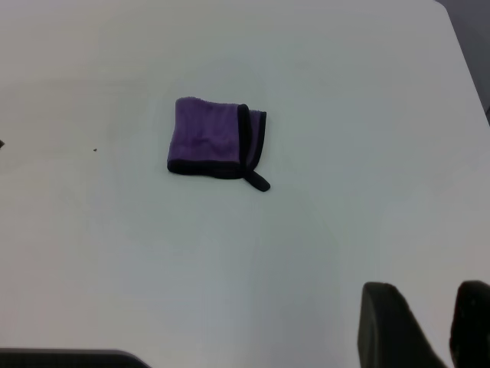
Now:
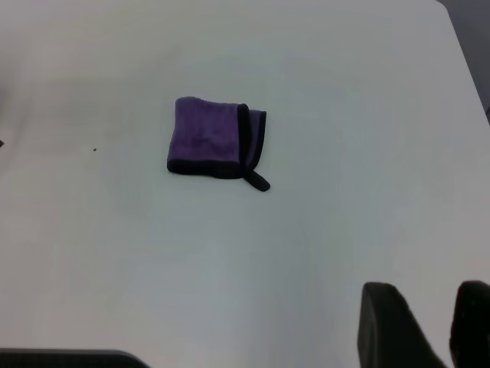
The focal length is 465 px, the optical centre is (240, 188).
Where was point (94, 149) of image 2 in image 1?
[94, 149]
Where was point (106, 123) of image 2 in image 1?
[106, 123]
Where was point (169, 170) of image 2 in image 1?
[169, 170]
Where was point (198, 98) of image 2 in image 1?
[198, 98]
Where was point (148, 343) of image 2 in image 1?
[148, 342]
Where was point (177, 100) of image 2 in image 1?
[177, 101]
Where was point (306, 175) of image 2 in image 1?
[306, 175]
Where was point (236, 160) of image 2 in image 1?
[237, 160]
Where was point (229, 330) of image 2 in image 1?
[228, 330]
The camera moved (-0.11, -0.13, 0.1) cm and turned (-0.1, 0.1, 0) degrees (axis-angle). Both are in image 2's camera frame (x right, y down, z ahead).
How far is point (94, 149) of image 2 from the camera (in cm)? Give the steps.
Same point in image 1: (94, 149)
Lens distortion: small
Corrected for the turn = (94, 149) rotated by (0.1, -0.1, 0) degrees = (93, 148)
Parallax in x = 93 - 94 = -1 px, too small to triangulate
Depth ≈ 58.7 cm
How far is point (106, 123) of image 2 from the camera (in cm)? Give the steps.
Same point in image 1: (106, 123)
Lens distortion: small
Corrected for the turn = (106, 123) rotated by (0.1, -0.1, 0) degrees = (105, 122)
Parallax in x = 105 - 106 = -1 px, too small to triangulate
Depth ≈ 61.0 cm
